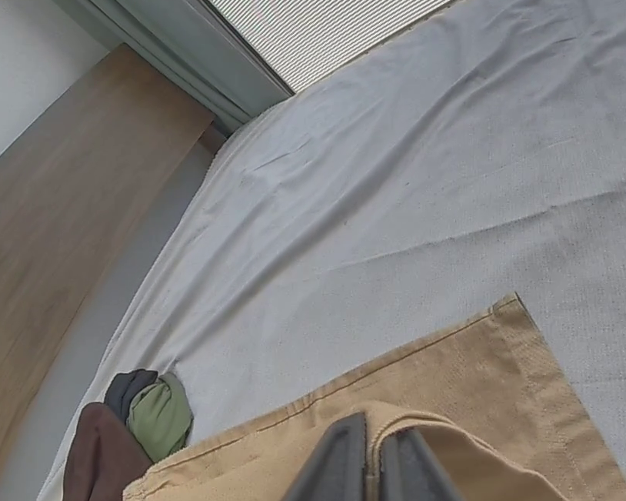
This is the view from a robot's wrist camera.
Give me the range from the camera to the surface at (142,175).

1104 mm

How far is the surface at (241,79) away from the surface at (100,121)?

430 mm

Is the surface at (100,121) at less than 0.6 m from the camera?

no

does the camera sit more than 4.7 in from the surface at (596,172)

yes

